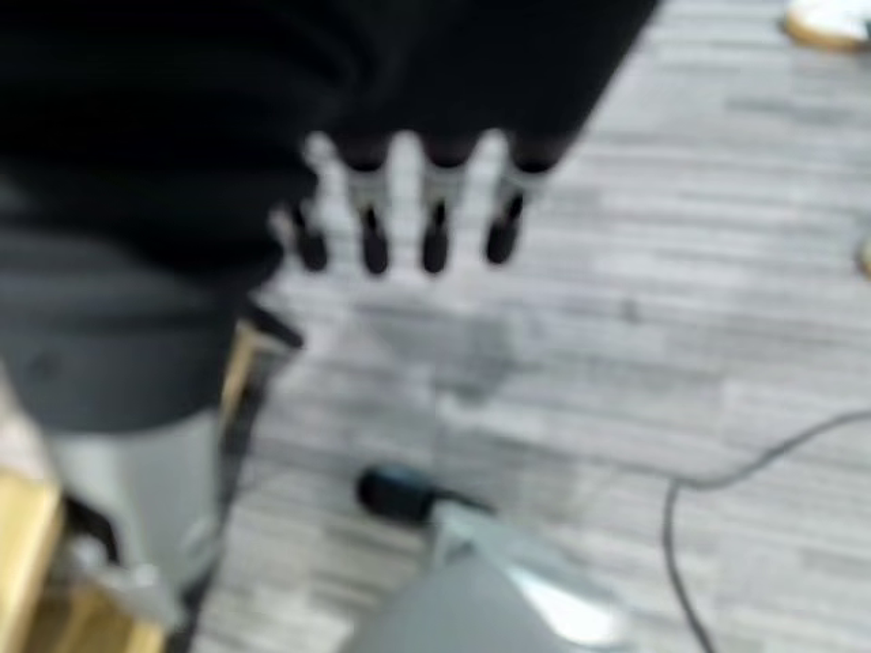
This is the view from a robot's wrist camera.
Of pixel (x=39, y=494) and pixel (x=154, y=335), pixel (x=39, y=494) is lower.
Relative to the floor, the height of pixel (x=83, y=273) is 57.5 centimetres.
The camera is 62.9 centimetres above the floor.
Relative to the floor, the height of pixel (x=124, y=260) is 57.4 centimetres.
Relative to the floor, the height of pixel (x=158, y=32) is 59.6 centimetres.
